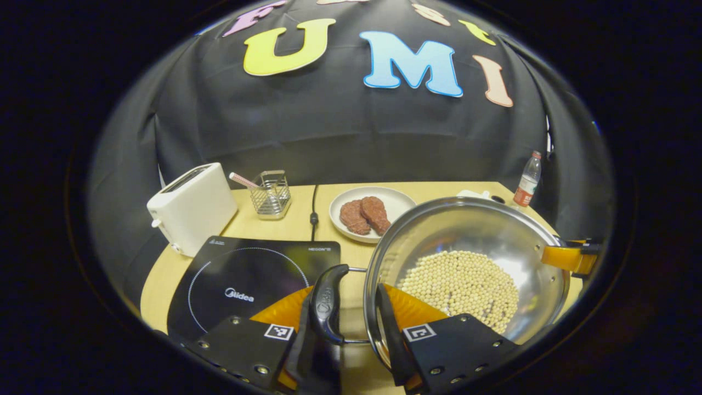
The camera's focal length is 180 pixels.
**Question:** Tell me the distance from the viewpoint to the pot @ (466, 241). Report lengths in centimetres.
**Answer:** 21.8 centimetres

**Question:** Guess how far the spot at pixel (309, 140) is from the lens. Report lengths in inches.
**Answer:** 21.8 inches

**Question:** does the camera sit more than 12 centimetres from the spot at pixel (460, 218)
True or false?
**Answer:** true

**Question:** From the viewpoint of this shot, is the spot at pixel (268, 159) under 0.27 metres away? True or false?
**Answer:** false

